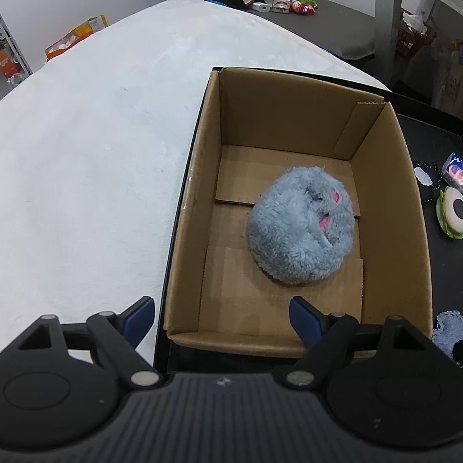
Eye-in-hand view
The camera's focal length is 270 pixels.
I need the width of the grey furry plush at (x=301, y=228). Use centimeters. ~7.2 cm
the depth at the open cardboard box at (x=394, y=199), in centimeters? ~17.2 cm
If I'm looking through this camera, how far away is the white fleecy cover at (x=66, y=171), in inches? ~11.0 in
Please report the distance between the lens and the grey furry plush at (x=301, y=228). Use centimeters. ~16.3 cm
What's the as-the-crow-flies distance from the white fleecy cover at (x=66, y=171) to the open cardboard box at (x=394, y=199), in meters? ~0.346 m
